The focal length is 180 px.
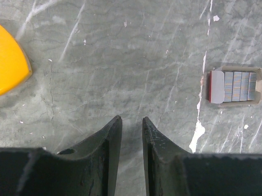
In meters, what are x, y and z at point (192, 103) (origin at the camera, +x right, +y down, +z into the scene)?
(0.066, 0.006, 0.187)

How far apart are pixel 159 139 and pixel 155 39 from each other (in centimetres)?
10.4

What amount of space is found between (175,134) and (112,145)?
0.102 metres

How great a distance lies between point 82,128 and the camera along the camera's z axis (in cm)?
14.8

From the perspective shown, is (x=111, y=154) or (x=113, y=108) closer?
(x=111, y=154)

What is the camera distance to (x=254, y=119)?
22.8 cm

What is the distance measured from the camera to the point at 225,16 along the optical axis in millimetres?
192

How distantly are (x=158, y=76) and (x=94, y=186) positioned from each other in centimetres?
12.4

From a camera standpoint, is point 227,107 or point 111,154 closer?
point 111,154

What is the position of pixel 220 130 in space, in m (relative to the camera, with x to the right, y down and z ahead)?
(0.107, 0.039, 0.207)

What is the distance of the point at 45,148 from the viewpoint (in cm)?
13.9

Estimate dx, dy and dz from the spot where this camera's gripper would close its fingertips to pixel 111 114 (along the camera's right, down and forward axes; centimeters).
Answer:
(-1.7, -0.4, 0.7)

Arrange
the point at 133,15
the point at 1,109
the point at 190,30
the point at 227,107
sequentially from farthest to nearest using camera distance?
1. the point at 227,107
2. the point at 190,30
3. the point at 133,15
4. the point at 1,109

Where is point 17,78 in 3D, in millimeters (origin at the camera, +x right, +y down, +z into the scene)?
(-70, -12, 112)

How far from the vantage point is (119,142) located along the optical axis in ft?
0.440

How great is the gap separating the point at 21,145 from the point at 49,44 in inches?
3.07

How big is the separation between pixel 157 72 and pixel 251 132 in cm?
16.4

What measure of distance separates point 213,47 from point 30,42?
17.5cm

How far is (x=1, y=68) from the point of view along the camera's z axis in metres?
0.108

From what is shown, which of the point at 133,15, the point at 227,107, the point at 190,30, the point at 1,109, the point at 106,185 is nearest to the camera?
the point at 106,185

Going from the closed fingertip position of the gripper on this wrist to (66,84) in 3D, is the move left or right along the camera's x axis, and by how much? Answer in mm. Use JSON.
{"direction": "left", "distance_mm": 50}

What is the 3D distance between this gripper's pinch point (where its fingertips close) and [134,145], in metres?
0.033

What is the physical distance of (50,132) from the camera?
140mm

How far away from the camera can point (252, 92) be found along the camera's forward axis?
21.2cm

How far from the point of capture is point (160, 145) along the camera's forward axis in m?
0.084

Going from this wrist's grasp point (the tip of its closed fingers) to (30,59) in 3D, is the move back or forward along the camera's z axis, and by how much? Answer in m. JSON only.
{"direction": "back", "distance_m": 0.019}

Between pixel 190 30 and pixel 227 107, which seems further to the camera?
pixel 227 107
